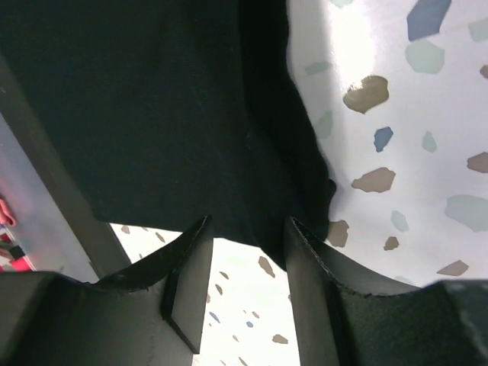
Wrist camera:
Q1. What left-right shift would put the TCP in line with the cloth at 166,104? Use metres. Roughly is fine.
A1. 0.05 metres left.

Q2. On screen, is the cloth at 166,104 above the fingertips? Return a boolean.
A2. True.

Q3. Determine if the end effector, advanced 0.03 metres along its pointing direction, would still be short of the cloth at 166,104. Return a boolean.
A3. True

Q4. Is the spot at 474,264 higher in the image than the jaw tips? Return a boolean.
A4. False.

